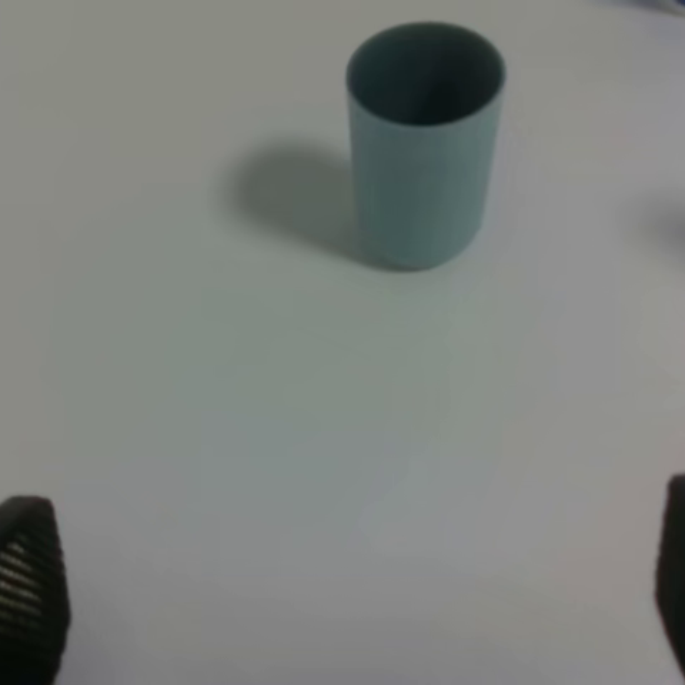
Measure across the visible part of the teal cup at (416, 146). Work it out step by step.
Actual span: about 6.5 cm
Endpoints: (351, 146), (493, 146)
Apparent span = 493 - 351 = 142 px
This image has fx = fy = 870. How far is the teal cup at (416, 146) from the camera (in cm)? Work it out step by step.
Distance from the camera = focal length * actual span / apparent span = 870 * 6.5 / 142 = 39.8 cm
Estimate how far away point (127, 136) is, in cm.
55.1
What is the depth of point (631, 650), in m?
0.329
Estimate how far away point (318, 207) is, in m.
0.498
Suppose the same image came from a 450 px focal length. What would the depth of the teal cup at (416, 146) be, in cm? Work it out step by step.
Distance from the camera = focal length * actual span / apparent span = 450 * 6.5 / 142 = 20.6 cm
